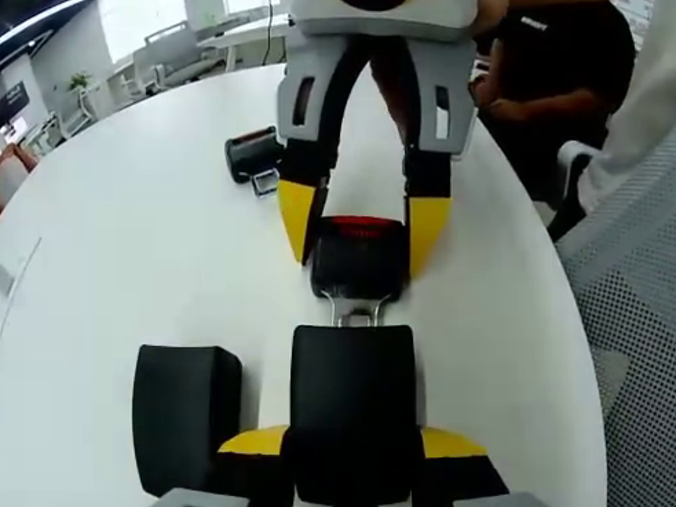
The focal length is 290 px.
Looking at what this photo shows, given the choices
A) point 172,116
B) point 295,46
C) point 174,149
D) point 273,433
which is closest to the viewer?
point 273,433

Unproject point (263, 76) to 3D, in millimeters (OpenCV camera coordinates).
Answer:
(-127, -305, 423)

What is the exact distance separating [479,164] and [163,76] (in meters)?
2.732

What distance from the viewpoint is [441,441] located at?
0.269 feet

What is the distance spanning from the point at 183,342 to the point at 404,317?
0.405 ft

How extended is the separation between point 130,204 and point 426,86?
0.262 meters

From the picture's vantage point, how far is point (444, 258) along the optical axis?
173 mm

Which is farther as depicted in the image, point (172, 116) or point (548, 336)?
point (172, 116)

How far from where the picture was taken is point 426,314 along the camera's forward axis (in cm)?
15.0

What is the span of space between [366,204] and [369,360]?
12.4cm

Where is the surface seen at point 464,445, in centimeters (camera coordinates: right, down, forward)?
(4.4, 6.5, 7.8)

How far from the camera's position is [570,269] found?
16.8 cm

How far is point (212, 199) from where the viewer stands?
21.6 cm

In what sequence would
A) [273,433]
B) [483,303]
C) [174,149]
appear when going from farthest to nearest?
1. [174,149]
2. [483,303]
3. [273,433]

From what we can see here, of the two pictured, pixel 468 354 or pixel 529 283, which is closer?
pixel 468 354

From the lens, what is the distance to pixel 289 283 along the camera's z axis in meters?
0.165

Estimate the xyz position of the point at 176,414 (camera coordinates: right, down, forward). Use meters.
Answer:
(-0.068, 0.064, 0.095)

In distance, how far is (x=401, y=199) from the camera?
20.7 centimetres

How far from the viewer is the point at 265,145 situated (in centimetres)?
22.0

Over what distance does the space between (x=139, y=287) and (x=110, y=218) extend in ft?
0.369

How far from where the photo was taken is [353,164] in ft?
0.771

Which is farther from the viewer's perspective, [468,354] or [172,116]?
[172,116]
